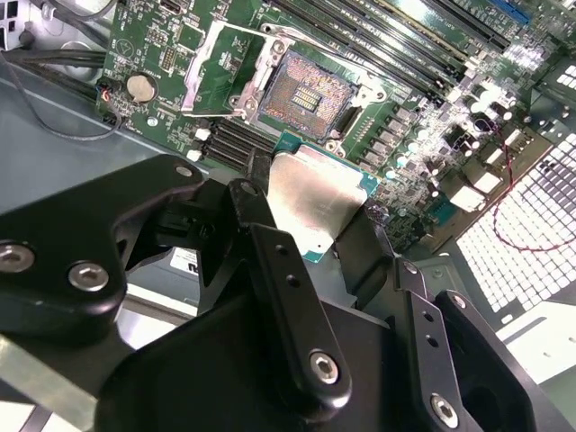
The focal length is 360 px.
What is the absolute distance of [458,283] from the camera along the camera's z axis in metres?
0.269

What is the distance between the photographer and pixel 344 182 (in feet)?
0.469

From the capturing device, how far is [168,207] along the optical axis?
0.099m

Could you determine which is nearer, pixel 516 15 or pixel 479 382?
pixel 479 382

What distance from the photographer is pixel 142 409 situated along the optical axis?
5.2cm

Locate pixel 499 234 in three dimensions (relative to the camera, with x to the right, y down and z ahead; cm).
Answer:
(15.7, 1.5, 26.0)

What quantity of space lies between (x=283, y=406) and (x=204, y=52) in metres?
0.193

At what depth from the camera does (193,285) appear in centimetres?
21.0

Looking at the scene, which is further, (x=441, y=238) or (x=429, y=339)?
(x=441, y=238)

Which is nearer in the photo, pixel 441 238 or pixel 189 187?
pixel 189 187

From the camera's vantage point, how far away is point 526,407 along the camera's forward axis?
82 mm

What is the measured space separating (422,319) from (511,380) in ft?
0.084

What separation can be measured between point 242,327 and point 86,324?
0.093 feet

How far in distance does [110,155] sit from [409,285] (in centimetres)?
23.2

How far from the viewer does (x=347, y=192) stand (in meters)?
0.145

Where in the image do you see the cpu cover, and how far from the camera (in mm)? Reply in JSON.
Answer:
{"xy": [220, 68], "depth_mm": 258}

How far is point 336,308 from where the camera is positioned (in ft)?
0.297

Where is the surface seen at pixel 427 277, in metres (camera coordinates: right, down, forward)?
(0.112, 0.050, 0.281)
